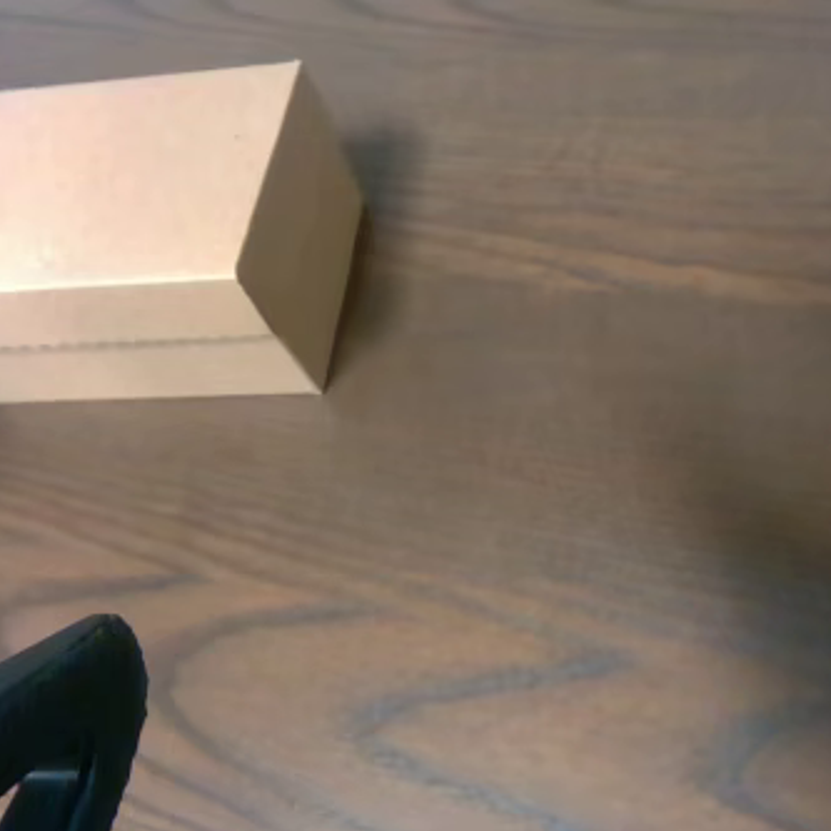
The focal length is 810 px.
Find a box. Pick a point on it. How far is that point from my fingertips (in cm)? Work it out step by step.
Where the fingertips would meet: pixel (525, 678), depth ~ 9.5 cm
Box: pixel (103, 255), depth ~ 33.4 cm
Forward = object depth - fingertip depth = 33.4 - 9.5 = 23.9 cm
Right of the fingertips ~ -17.5 cm
Down from the fingertips ~ -8.7 cm
Total distance = sqrt(forward**2 + right**2 + down**2) = sqrt(23.9**2 + (-17.5)**2 + (-8.7)**2) = 30.9 cm
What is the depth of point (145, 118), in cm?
38.0
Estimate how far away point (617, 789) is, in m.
0.30
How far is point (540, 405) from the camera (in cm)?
38.7
